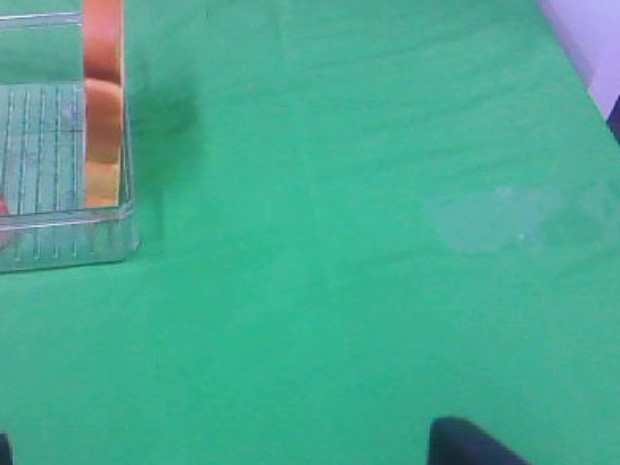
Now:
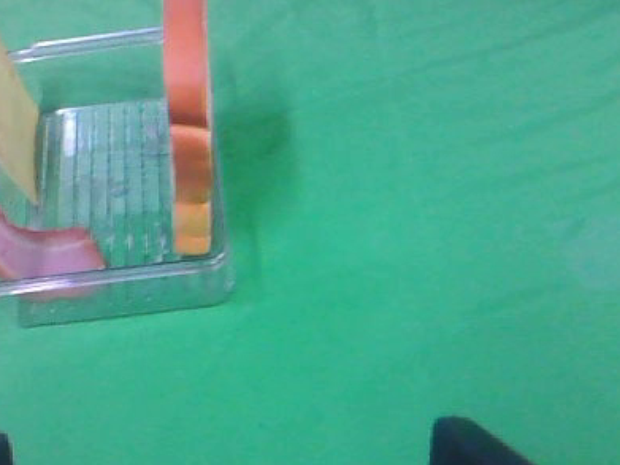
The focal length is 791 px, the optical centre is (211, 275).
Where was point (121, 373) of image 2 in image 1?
[24, 321]
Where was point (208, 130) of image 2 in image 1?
[121, 91]
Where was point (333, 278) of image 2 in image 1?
[231, 241]
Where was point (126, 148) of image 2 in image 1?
[40, 123]
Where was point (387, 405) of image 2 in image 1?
[275, 350]
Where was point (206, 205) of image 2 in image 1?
[116, 166]
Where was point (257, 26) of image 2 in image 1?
[170, 23]
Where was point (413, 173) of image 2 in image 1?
[307, 154]
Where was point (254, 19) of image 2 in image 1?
[167, 18]
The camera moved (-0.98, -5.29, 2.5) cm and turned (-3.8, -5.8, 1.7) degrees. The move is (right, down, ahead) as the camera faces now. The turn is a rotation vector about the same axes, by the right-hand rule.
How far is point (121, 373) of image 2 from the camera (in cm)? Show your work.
Same point in image 1: (24, 321)
Lens distortion: small
Corrected for the turn = (24, 321) rotated by (3.8, 5.8, -1.7) degrees = (108, 272)
Shift in y = 272 − 373 = -101 px
Pixels from centre = 272 − 275 = -3 px
Depth = (focal length × move down − pixels from centre × move ahead) / shift = (791 × (-5.29) − (-3) × 2.5) / (-101) = (-4184.39 − (-7.5)) / (-101) = -4176.89 / (-101) = 41.4 cm
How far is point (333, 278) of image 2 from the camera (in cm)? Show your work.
Same point in image 1: (231, 241)
Lens distortion: small
Corrected for the turn = (231, 241) rotated by (3.8, 5.8, -1.7) degrees = (310, 186)
Shift in y = 186 − 278 = -92 px
Pixels from centre = 186 − 275 = -89 px
Depth = (focal length × move down − pixels from centre × move ahead) / shift = (791 × (-5.29) − (-89) × 2.5) / (-92) = (-4184.39 − (-222.5)) / (-92) = -3961.89 / (-92) = 43.1 cm
